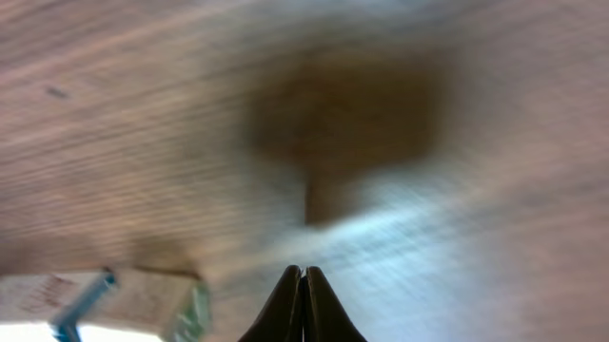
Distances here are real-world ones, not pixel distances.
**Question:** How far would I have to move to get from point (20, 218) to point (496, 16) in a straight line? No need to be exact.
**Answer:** 0.18 m

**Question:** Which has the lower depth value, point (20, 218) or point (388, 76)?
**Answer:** point (388, 76)

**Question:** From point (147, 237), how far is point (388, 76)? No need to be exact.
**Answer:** 0.11 m

